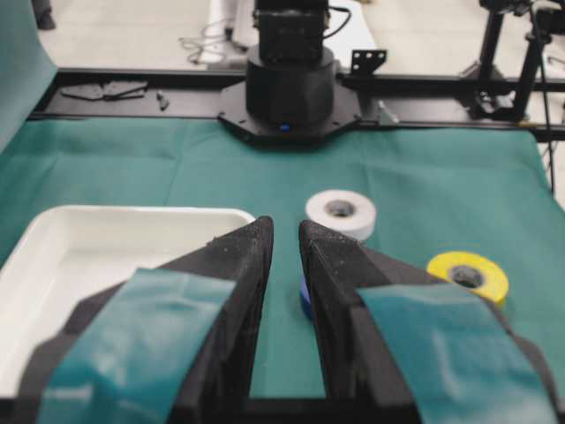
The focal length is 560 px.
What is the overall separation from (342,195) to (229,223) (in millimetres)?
141

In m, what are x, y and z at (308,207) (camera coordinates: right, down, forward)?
(0.036, -0.001, 0.590)

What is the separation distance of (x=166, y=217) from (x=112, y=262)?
419mm

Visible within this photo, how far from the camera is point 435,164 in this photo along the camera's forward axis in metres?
0.71

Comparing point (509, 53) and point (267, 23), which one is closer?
point (267, 23)

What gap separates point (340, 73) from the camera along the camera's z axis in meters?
0.89

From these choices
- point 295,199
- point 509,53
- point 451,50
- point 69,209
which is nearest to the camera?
point 69,209

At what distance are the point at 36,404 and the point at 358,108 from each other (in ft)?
2.44

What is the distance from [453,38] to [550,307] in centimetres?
237.3

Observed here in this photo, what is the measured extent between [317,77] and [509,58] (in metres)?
0.58

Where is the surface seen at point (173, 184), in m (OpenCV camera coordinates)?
(-0.120, -0.029, 0.668)

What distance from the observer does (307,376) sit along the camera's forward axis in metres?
0.44

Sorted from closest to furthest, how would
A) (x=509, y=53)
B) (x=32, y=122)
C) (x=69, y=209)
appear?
(x=69, y=209)
(x=32, y=122)
(x=509, y=53)

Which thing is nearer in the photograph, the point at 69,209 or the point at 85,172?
the point at 69,209

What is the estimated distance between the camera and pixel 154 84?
2.942ft

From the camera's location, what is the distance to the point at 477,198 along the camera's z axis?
64.9 cm

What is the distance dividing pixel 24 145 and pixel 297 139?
1.179ft

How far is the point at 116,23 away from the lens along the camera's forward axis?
2.21 metres

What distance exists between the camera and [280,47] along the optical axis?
2.285 feet

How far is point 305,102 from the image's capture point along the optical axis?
0.73 m

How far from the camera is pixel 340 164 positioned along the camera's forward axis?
28.05 inches

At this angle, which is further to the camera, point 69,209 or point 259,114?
point 259,114

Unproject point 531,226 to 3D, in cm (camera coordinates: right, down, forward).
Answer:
(27.8, 2.0, 60.5)
